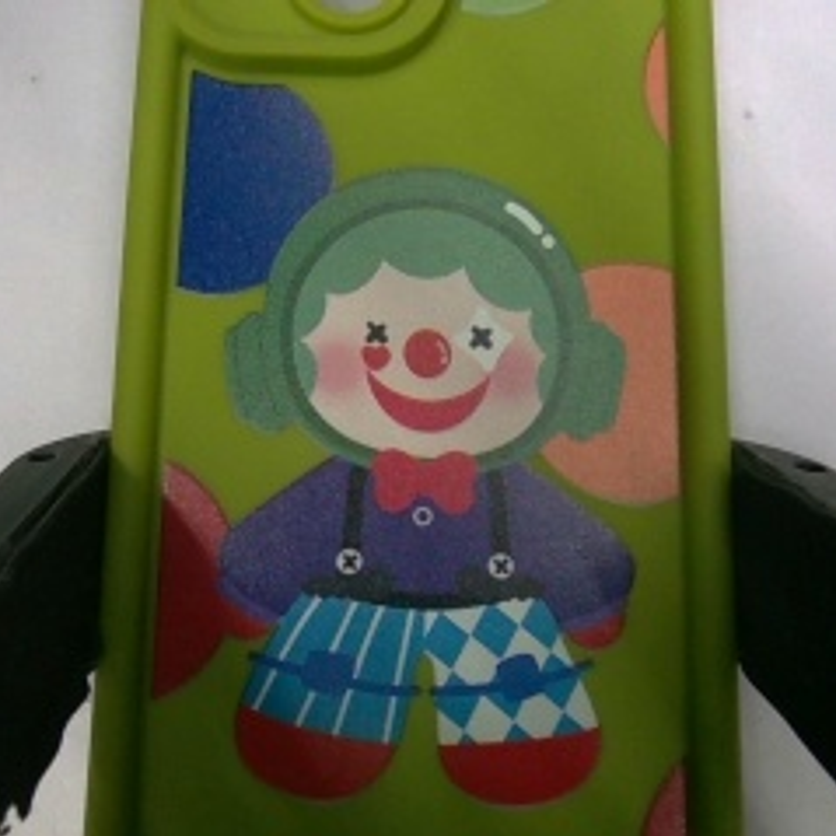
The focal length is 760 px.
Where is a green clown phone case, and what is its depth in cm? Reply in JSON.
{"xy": [421, 610], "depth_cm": 7.9}
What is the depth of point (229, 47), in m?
0.09
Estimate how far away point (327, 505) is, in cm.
8.1
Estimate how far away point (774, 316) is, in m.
0.11
